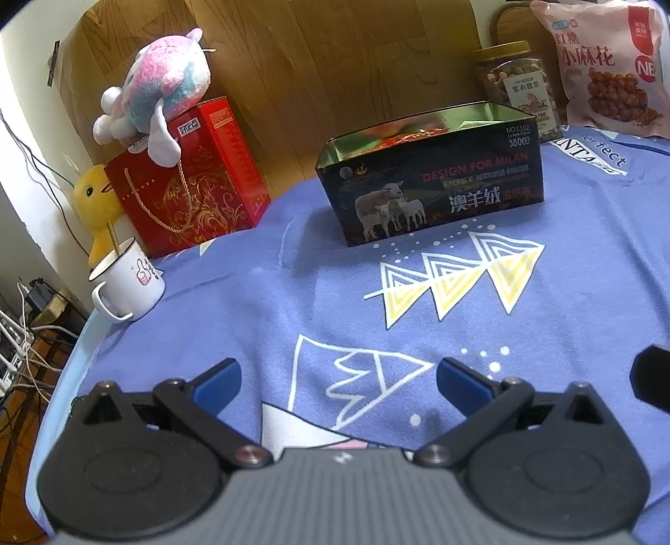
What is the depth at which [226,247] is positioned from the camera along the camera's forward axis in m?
0.39

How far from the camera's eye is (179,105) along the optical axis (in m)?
0.32

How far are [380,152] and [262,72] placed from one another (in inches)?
12.35

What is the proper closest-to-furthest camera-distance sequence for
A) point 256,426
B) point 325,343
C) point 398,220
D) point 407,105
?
point 256,426 < point 325,343 < point 398,220 < point 407,105

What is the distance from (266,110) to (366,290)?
37.2cm

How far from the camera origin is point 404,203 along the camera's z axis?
26.4 centimetres

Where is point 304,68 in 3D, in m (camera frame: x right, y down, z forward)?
(-0.059, -0.336, 0.389)

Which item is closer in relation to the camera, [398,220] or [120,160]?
[398,220]

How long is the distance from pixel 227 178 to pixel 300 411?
0.33m

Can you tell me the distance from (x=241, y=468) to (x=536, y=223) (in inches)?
10.77

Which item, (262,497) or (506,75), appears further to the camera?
(506,75)

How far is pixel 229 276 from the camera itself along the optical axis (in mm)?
330

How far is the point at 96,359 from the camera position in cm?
31.9

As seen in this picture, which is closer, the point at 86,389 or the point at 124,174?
the point at 86,389

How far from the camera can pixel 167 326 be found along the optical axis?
0.31 m

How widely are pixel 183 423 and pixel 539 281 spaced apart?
0.721ft

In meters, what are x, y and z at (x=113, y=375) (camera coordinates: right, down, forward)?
(-0.265, 0.100, 0.279)

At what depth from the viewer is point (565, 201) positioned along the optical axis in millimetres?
233

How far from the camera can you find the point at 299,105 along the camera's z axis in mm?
431

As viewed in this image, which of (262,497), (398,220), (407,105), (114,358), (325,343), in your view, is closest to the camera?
(262,497)

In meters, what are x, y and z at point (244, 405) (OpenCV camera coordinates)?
(-0.068, 0.080, 0.197)

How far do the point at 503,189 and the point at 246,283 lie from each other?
26.3 centimetres

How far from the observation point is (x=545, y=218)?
230 millimetres
